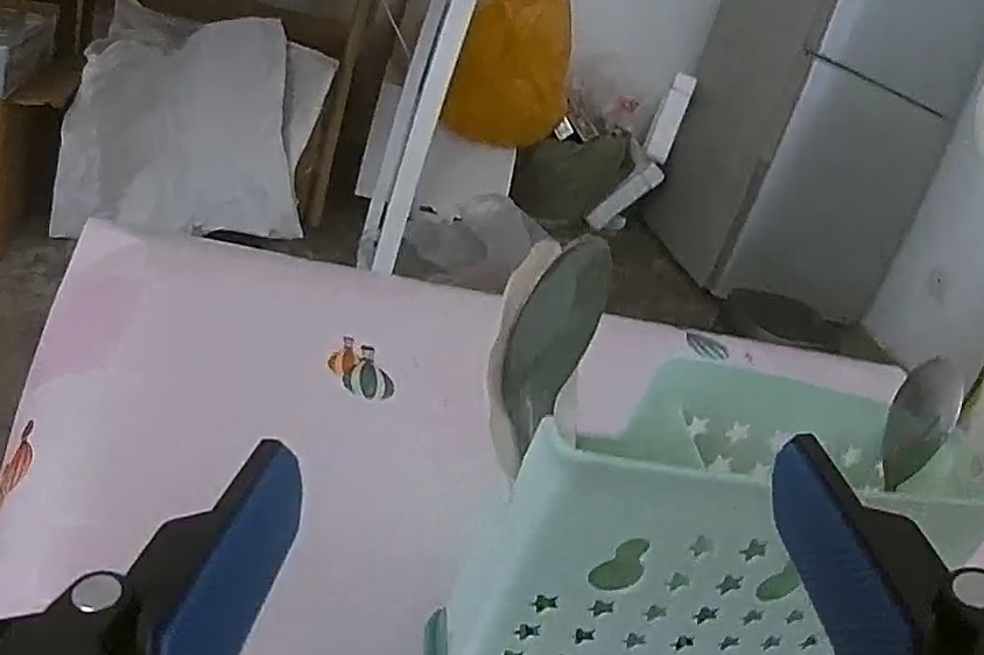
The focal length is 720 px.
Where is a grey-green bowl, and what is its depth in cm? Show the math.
Location: (554, 339)
Opposite edges: (506, 413), (600, 239)
Size in the image = sqrt((600 - 506)**2 + (413 - 239)**2) = 198 px
True size ~ 5.5 cm
Distance = focal length * true size / size in the image = 720 * 5.5 / 198 = 20.0 cm
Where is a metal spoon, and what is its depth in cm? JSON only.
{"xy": [921, 421], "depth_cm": 23.2}
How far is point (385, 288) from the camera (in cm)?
48.8
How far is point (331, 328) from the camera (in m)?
0.424
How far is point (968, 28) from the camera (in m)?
1.704
